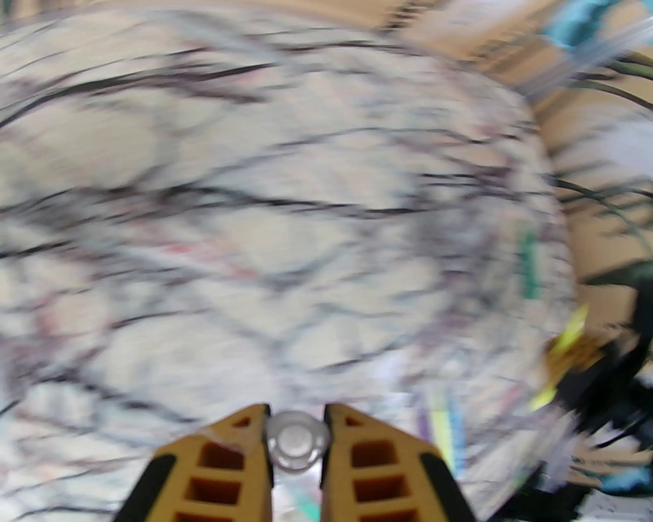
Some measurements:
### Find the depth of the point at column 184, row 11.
I'd say 0.256 m.

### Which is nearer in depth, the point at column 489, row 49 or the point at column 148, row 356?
The point at column 148, row 356, by the look of it.

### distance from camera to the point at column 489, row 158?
0.404 m from the camera.

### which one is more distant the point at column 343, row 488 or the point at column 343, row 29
The point at column 343, row 29, I'd say.

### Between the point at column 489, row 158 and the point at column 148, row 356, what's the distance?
Somewhere around 0.462 m.

